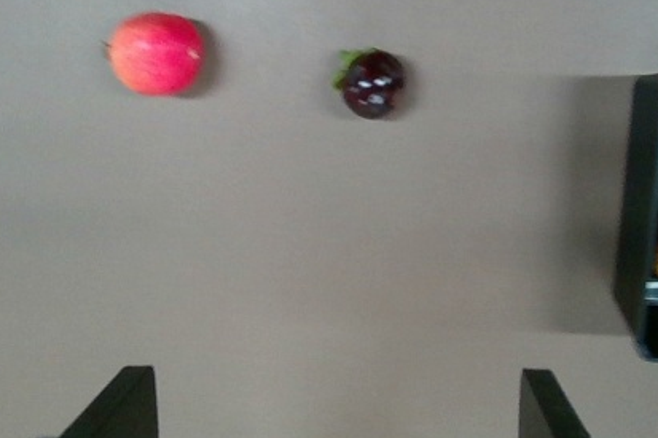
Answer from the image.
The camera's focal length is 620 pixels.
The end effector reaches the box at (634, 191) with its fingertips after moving 0.236 meters right, 0.008 meters up and 0.378 meters forward.
